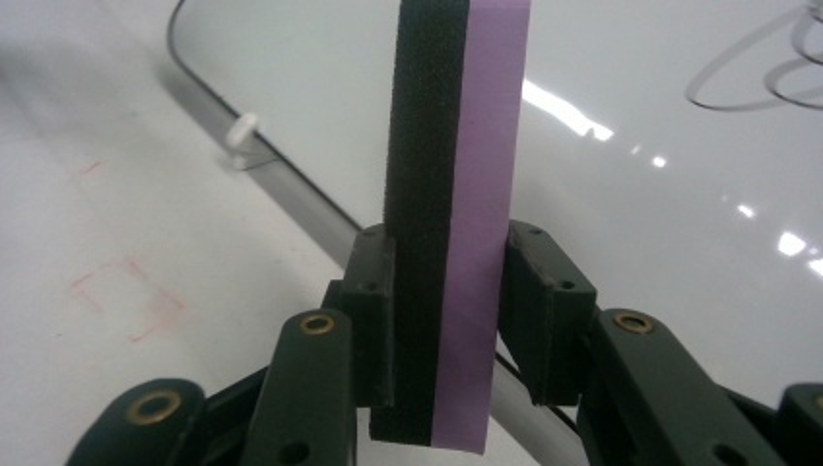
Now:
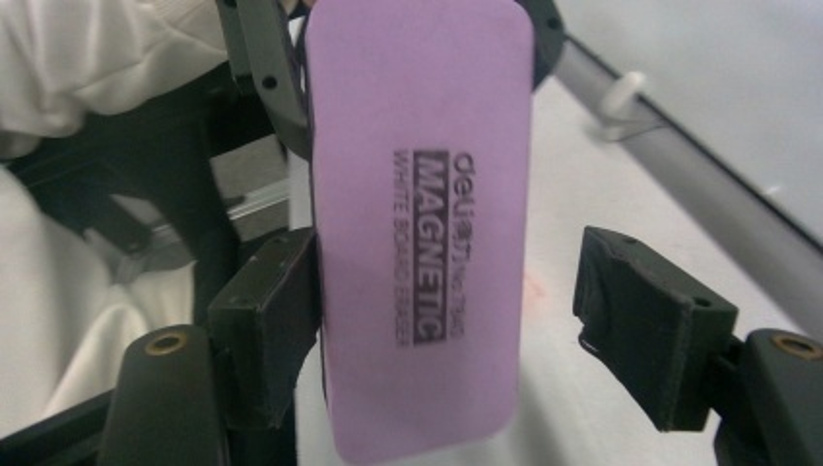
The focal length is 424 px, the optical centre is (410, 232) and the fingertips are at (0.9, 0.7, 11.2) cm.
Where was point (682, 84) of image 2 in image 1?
[284, 126]
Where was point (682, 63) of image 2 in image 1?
[283, 110]
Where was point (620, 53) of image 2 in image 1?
[237, 96]
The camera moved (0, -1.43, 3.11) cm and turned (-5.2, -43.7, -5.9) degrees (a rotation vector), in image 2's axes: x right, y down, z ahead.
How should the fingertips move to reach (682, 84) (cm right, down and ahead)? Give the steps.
In image 1: (284, 126)
Lens distortion: small, but the point shifts too little to triangulate reliably
Depth by eye ≈ 18.3 cm
Right of the camera ≈ 11.9 cm
Down from the camera ≈ -6.5 cm
Offset = (right, down, depth) − fingertips = (11.9, -6.5, 18.3) − (0.9, 0.7, 11.2) = (11.0, -7.2, 7.1) cm
Between the fingers? no
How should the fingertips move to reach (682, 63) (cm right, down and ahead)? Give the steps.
In image 1: (283, 110)
Lens distortion: small, but the point shifts too little to triangulate reliably
Depth by eye ≈ 18.4 cm
Right of the camera = (x − centre x) × depth ÷ focal length = (682 − 410) × 18.4 ÷ 424 = 11.8 cm
Down from the camera = (y − centre y) × depth ÷ focal length = (63 − 232) × 18.4 ÷ 424 = -7.3 cm
Offset = (right, down, depth) − fingertips = (11.8, -7.3, 18.4) − (0.9, 0.7, 11.2) = (10.9, -8.0, 7.2) cm
Between the fingers? no
